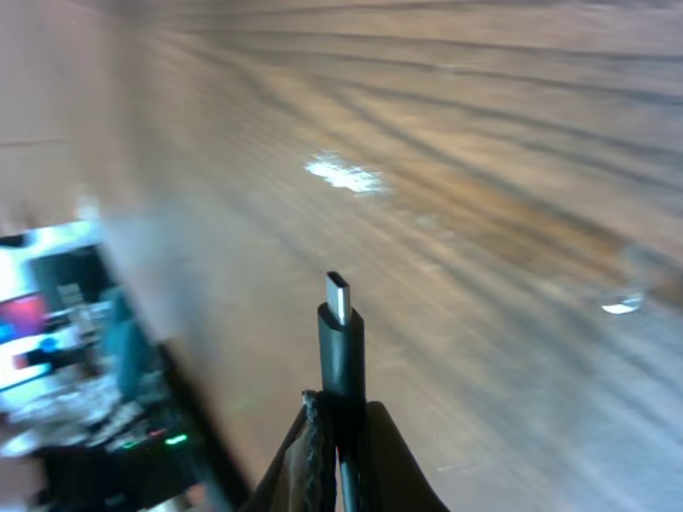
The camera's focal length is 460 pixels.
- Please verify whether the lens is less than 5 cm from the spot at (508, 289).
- No
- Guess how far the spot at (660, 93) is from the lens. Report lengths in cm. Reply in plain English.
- In camera coordinates, the spot at (660, 93) has a depth of 7.6 cm.
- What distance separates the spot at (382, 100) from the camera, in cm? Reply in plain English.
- Looking through the camera, the spot at (382, 100) is about 13.5 cm away.
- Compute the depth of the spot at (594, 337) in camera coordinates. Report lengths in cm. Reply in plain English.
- The camera's distance to the spot at (594, 337) comes out to 10.0 cm.
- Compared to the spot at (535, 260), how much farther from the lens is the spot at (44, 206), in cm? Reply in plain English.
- Subtracting the depth of the spot at (535, 260) from that of the spot at (44, 206) gives 70.1 cm.
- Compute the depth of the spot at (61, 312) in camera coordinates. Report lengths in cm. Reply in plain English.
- The camera sees the spot at (61, 312) at a depth of 223.3 cm.
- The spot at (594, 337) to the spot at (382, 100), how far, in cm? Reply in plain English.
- A straight line from the spot at (594, 337) to the spot at (382, 100) would be 8.5 cm long.
